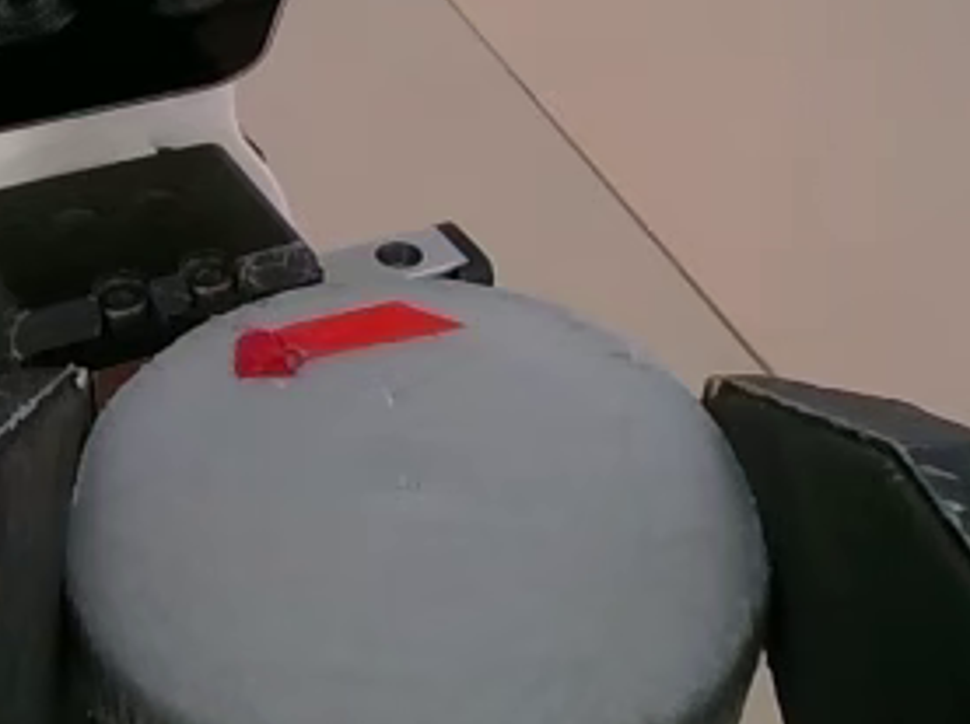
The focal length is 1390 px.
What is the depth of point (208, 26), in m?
0.15
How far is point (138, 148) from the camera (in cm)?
17.4
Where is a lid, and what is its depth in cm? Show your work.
Position in the image: (411, 536)
Edge pixels: (71, 587), (765, 587)
Size in pixels = 765 - 71 = 694 px
Actual size ~ 4.5 cm
Distance from the camera = focal length * actual size / size in pixels = 1390 * 4.5 / 694 = 9.0 cm
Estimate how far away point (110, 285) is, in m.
0.15
